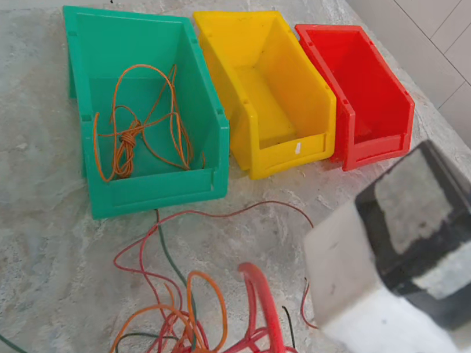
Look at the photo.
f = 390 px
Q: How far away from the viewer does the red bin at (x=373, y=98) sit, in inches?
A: 21.1 in
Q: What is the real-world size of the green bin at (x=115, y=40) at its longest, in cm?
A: 18.0 cm
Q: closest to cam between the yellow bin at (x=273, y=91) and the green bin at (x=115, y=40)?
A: The green bin
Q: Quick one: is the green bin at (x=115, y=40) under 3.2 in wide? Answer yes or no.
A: No
